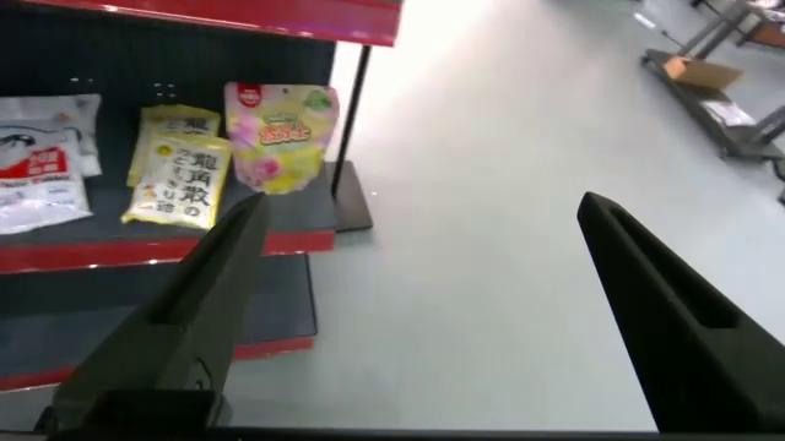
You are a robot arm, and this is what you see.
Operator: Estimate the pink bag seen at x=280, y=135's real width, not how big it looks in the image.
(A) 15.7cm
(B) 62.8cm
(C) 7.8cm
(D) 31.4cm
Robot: A
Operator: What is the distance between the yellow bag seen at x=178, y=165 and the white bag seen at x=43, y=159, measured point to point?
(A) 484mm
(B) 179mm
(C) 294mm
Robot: B
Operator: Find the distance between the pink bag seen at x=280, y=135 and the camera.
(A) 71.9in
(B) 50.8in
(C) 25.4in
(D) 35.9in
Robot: C
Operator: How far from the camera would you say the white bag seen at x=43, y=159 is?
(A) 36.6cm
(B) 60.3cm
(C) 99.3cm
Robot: B
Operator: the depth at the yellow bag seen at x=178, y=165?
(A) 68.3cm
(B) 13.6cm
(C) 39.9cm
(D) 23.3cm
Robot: A
